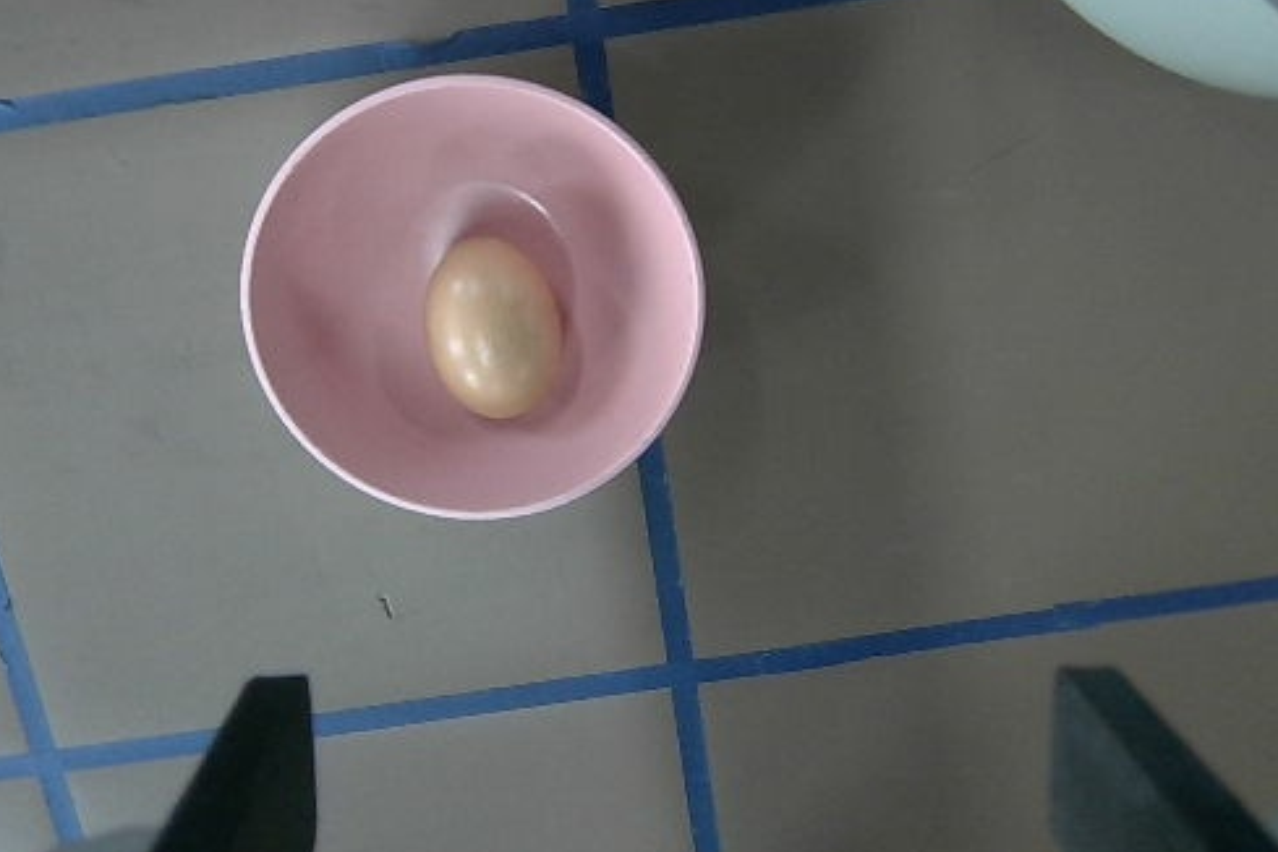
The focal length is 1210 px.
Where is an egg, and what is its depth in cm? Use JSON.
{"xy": [492, 327], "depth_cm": 37.3}
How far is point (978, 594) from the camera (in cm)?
43.7
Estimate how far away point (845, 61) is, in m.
0.388
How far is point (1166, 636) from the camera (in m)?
0.442
